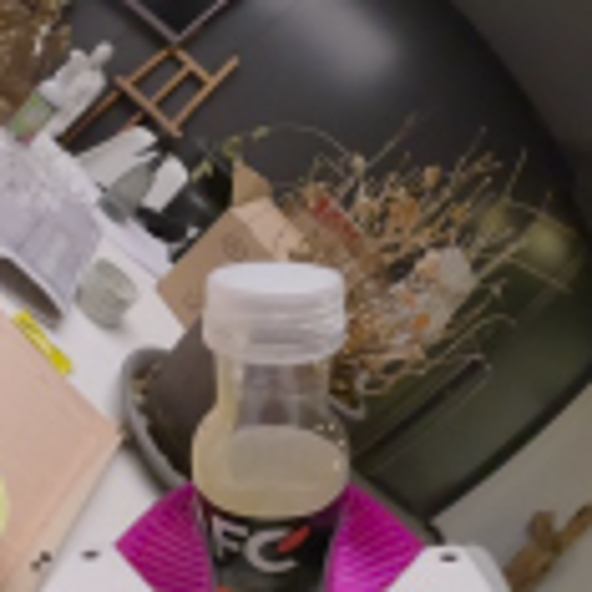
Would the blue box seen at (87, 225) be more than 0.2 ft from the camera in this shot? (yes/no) No blue box visible.
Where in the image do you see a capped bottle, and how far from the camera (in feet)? (270, 457), 0.3 ft
